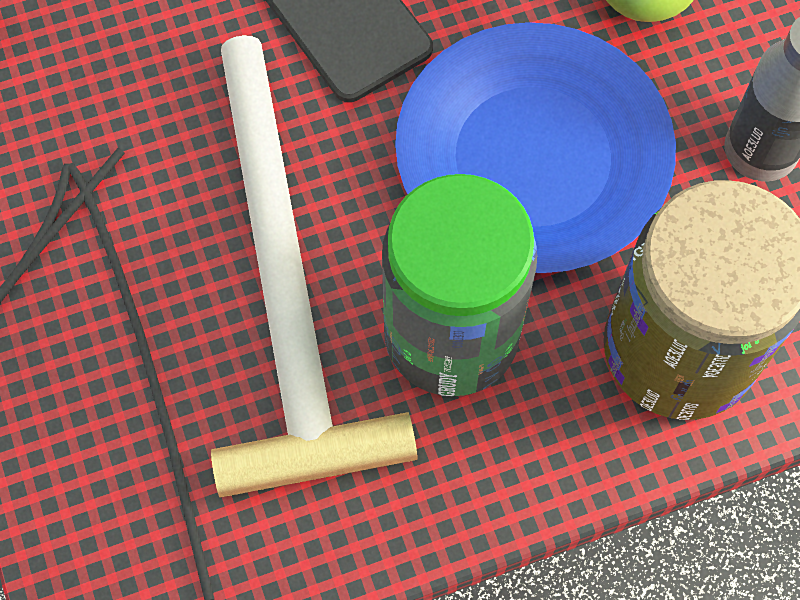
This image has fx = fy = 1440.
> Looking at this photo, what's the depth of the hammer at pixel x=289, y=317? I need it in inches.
I'd estimate 31.9 in.
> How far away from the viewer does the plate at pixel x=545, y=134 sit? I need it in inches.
The depth is 34.5 in.
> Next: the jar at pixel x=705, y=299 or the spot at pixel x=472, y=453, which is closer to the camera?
That's the jar at pixel x=705, y=299.
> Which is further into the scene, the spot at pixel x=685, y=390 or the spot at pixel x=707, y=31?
I think the spot at pixel x=707, y=31.
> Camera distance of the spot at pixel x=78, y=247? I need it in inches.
33.6 in from the camera.
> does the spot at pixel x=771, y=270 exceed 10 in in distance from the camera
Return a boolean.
true
